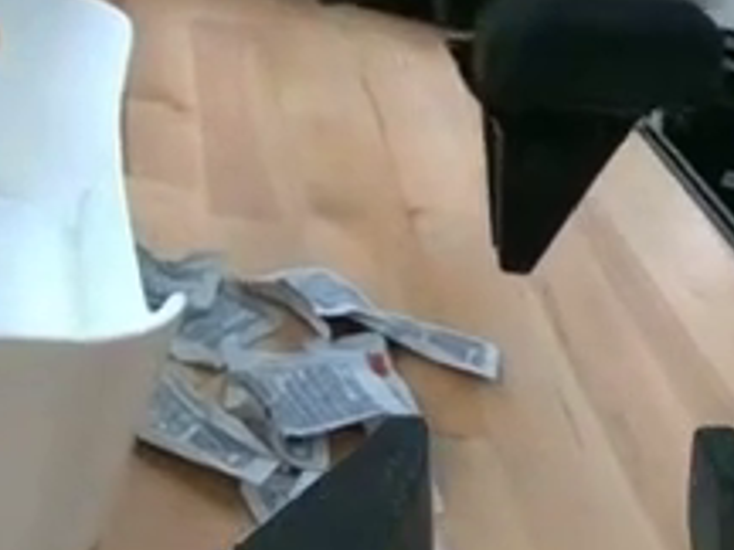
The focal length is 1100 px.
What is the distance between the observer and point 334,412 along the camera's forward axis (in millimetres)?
344

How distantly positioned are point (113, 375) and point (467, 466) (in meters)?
0.153

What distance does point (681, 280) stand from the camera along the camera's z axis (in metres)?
0.516

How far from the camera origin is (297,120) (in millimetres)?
548

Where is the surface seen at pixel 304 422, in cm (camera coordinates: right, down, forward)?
(-1.8, 4.5, 33.7)

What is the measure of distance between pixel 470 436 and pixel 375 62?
333mm

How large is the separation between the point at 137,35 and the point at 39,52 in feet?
0.665

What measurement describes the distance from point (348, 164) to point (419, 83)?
135 millimetres

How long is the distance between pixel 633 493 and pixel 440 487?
71 millimetres

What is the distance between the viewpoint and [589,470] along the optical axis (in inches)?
14.59

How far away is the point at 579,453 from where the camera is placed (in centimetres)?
37.7

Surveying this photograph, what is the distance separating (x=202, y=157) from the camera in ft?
1.603

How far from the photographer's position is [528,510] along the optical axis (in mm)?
344

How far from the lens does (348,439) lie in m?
0.341

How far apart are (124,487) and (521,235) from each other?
0.497 ft

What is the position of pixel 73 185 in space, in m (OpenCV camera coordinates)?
(-0.102, -0.032, 0.399)

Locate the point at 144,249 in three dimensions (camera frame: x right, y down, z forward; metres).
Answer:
(-0.077, -0.009, 0.399)

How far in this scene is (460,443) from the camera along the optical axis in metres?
0.364
